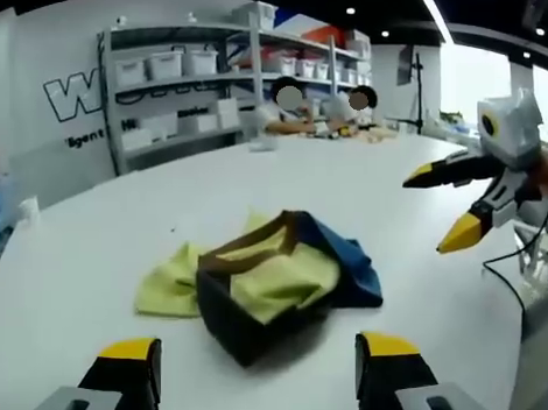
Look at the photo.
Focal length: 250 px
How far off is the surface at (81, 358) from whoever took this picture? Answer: 18 cm
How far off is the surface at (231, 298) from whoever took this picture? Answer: 23 cm
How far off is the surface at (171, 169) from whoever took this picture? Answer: 88 cm
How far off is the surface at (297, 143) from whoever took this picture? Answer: 119 cm
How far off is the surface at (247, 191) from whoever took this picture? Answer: 62 cm
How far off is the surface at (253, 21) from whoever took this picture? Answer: 213 cm
